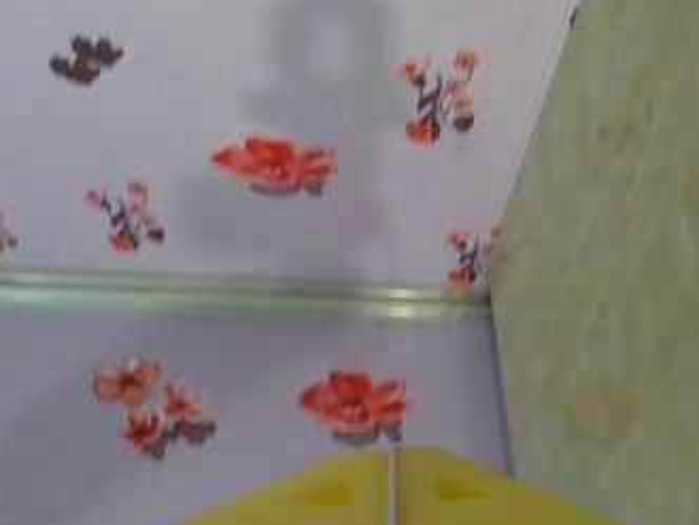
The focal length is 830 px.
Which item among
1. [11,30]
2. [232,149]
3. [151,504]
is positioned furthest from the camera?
[151,504]

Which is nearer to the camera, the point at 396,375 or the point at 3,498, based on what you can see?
the point at 3,498

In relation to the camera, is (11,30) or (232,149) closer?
(11,30)

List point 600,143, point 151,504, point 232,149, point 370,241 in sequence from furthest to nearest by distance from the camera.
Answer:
1. point 370,241
2. point 151,504
3. point 232,149
4. point 600,143

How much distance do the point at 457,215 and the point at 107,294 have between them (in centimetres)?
39.9

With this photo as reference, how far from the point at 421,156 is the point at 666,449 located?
387mm

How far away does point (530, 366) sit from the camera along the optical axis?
74.2 cm

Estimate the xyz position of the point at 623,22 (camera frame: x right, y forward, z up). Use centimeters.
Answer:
(18.6, 53.9, 16.2)

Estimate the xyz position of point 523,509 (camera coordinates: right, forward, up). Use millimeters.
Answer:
(15, 74, -21)

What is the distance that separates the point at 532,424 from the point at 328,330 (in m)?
0.29

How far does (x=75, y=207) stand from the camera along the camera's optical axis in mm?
851

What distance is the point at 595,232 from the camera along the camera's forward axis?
1.919 feet

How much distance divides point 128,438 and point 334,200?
0.32m

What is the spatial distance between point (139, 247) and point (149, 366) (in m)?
0.13

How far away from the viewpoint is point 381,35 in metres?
0.66

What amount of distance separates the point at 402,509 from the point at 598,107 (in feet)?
1.83

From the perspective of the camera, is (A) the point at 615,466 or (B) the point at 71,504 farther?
(B) the point at 71,504

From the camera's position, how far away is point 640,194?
51.0 centimetres

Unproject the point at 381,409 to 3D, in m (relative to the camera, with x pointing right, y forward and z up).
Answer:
(0.035, 0.904, -0.153)

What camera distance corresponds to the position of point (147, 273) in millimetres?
943

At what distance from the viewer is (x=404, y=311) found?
3.157ft

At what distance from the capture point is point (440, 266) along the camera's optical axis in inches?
36.72

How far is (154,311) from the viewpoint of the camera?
0.94 metres
